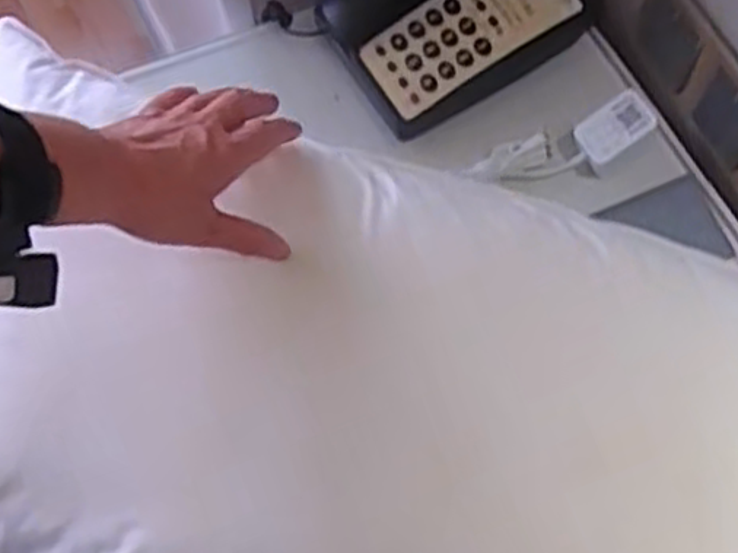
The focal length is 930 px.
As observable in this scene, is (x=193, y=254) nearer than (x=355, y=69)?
Yes

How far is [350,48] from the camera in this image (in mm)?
866

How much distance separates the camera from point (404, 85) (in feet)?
2.735

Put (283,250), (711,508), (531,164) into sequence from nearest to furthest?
1. (711,508)
2. (283,250)
3. (531,164)

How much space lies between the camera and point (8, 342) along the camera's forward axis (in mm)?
633

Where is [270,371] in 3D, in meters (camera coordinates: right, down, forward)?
(-0.063, 0.063, 0.605)

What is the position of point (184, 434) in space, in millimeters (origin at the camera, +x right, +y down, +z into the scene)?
(-119, 103, 600)

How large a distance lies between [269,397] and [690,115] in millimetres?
465

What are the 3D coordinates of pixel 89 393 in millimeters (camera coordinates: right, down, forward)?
(-181, 77, 605)

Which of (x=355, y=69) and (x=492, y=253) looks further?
(x=355, y=69)

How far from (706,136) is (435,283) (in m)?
0.349

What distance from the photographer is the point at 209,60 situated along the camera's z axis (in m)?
0.893

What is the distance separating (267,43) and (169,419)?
417mm

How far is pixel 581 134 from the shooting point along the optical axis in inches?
31.65

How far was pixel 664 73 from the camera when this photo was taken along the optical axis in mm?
828

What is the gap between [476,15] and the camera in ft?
2.738

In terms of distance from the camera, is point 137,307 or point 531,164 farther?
point 531,164

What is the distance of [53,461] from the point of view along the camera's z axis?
602mm

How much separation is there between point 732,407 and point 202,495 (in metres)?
0.342

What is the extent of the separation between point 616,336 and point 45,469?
0.379 m

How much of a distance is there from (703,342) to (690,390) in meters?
0.034

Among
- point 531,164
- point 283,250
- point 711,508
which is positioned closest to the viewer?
point 711,508

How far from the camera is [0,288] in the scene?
1.599 feet
